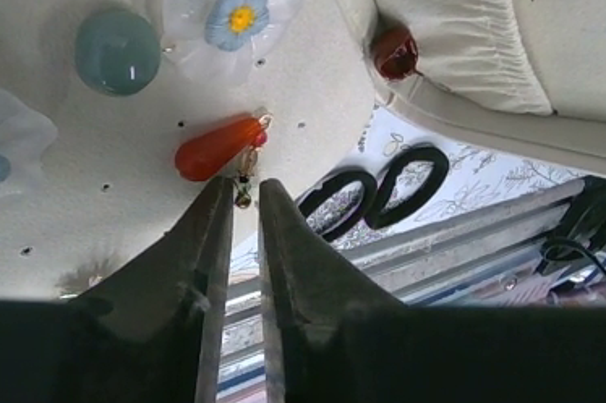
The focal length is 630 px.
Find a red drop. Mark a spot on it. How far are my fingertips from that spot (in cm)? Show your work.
Where the fingertips would meet: at (235, 190), depth ~ 14.9 cm
Red drop: at (206, 152), depth ~ 13.2 cm
Forward = object depth - fingertip depth = 13.2 - 14.9 = -1.7 cm
Right of the fingertips ~ -0.6 cm
Down from the fingertips ~ -1.0 cm
Straight-line distance = sqrt(forward**2 + right**2 + down**2) = sqrt((-1.7)**2 + (-0.6)**2 + (-1.0)**2) = 2.1 cm
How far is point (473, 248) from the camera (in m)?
0.35
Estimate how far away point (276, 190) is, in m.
0.13
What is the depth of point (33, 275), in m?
0.13
